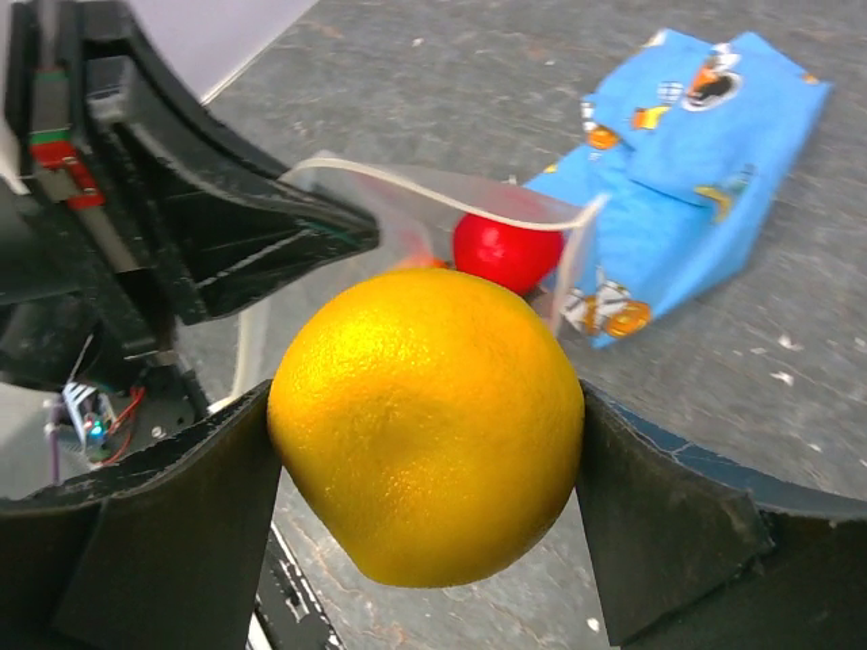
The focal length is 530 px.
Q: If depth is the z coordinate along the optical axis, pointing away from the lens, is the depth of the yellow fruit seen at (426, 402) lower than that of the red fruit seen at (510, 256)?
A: yes
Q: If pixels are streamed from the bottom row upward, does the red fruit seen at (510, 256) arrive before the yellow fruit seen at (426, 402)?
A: no
